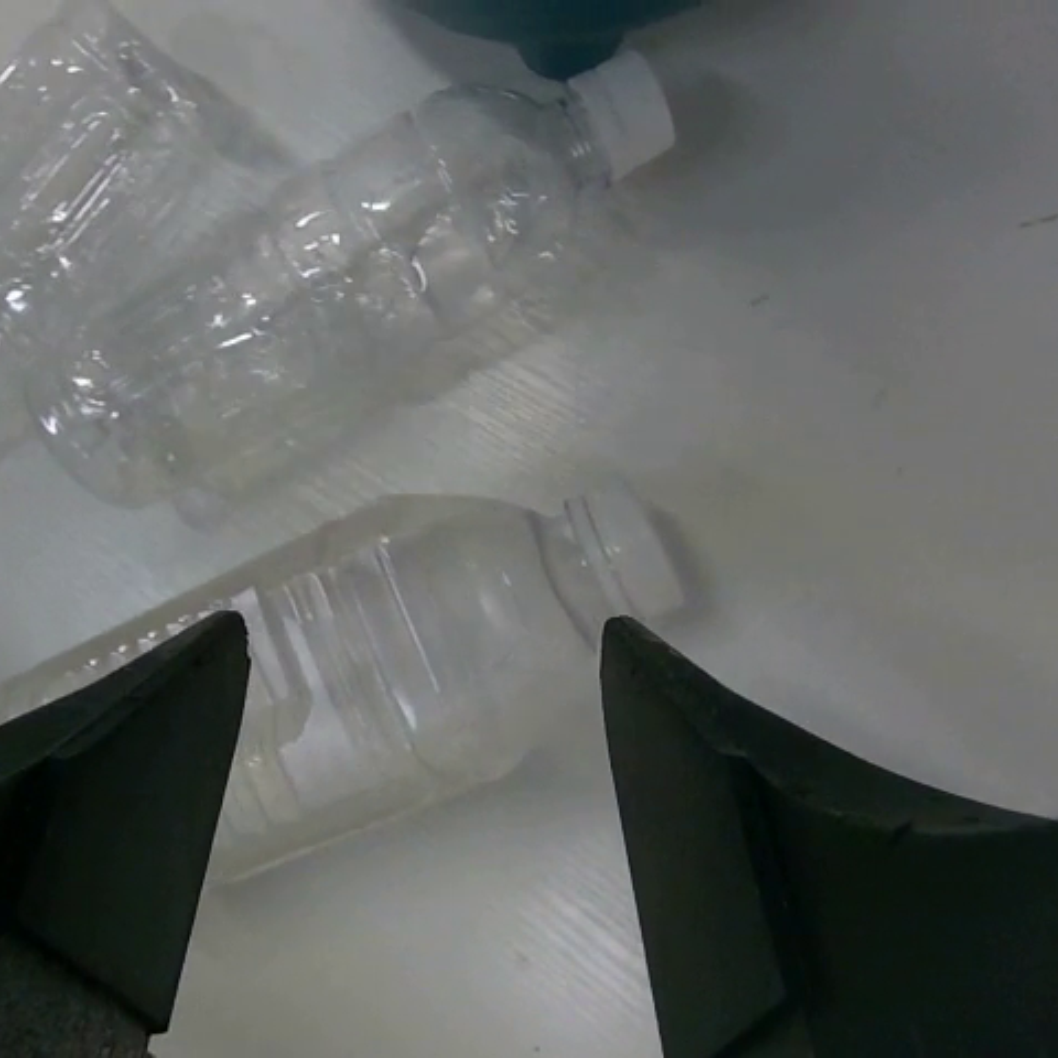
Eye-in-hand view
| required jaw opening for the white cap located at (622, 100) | 2.1 cm |
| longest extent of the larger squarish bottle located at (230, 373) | 21.6 cm |
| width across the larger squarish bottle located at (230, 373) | 8.0 cm |
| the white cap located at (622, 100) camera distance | 23.7 cm |
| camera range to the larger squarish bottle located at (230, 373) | 29.0 cm |
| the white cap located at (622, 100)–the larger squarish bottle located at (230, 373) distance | 14.8 cm |
